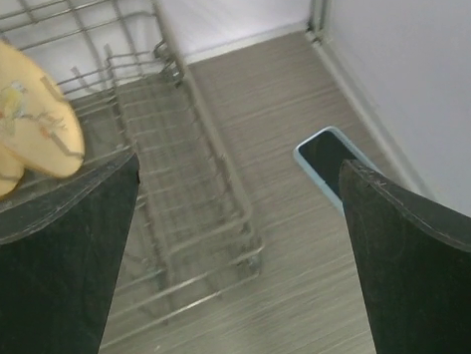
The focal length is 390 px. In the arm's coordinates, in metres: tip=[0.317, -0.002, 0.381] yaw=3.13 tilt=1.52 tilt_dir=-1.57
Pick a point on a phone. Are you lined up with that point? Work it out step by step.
Phone: at (321, 155)
Spot straight below the gripper: (270, 329)
Gap right in the picture ≈ 0.078 m
Gap up in the picture ≈ 0.222 m
Picture right, in the arm's axes = (cos(yaw), sin(yaw)) = (cos(3.13), sin(3.13)) = (-1.000, 0.012)
Picture up, in the arm's axes = (-sin(yaw), cos(yaw)) = (-0.012, -1.000)
Move = gap right * picture right + gap up * picture up = 0.078 * (-1.000, 0.012) + 0.222 * (-0.012, -1.000) = (-0.081, -0.221) m
Goal = tip + move = (0.317, -0.002) + (-0.081, -0.221) = (0.236, -0.223) m
Distance to move = sqrt((-0.081)^2 + (-0.221)^2) = 0.235 m
Lined up (within 0.02 m)? 0.235 >= 0.02, so no
